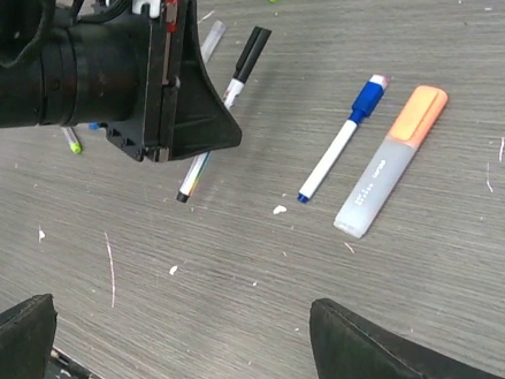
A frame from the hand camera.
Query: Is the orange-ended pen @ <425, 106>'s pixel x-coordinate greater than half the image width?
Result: yes
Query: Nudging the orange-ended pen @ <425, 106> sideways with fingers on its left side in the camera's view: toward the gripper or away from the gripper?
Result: away from the gripper
